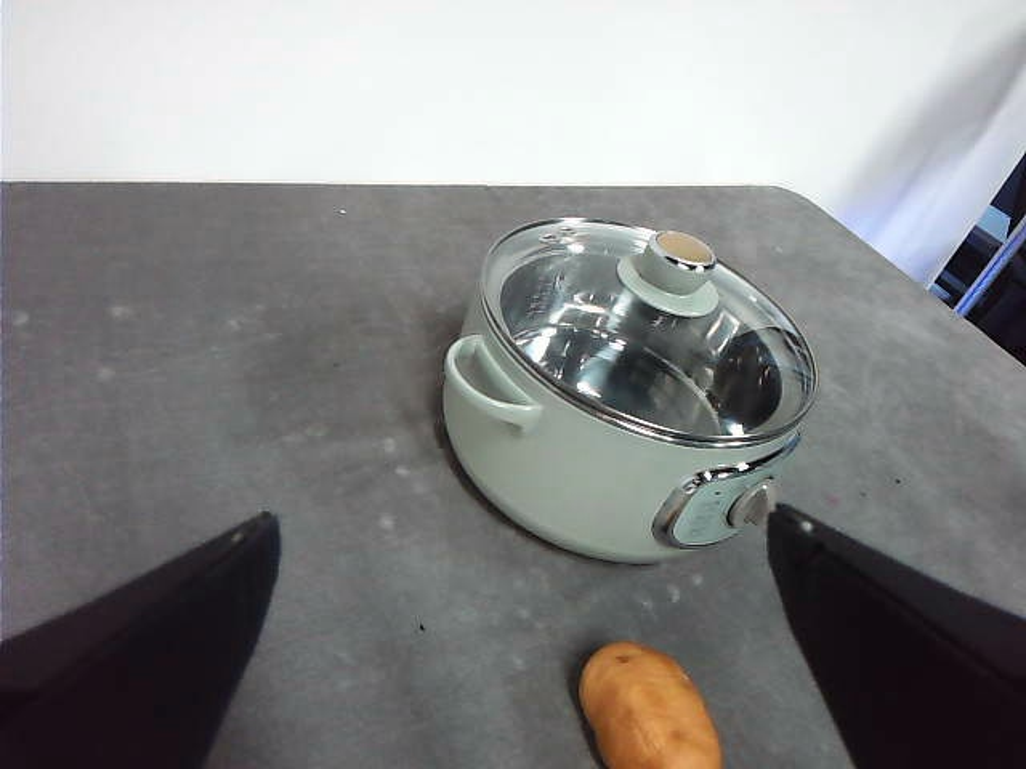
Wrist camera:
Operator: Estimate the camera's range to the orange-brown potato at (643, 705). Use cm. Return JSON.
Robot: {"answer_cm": 37.7}
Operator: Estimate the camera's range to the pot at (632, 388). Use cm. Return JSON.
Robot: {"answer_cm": 59.0}
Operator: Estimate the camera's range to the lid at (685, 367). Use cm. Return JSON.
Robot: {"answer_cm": 59.9}
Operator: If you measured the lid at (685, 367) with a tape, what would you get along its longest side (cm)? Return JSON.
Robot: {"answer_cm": 23.6}
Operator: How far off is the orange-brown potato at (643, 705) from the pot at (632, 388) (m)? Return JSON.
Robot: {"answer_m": 0.270}
